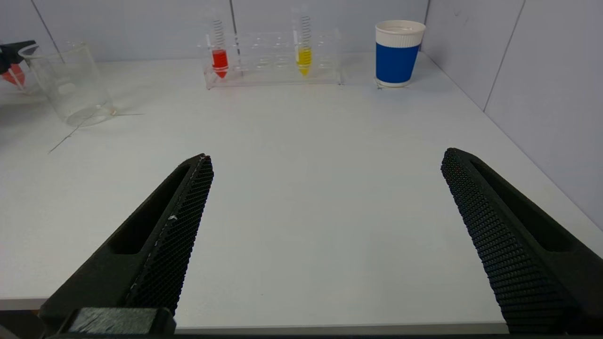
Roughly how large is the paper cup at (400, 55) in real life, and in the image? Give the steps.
Actual size ≈ 10.9 cm
Opposite edges: (400, 20), (400, 86)
Size in pixels = 86 - 20 = 66 px
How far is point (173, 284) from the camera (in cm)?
8.6
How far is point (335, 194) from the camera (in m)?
0.315
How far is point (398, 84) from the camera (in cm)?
51.3
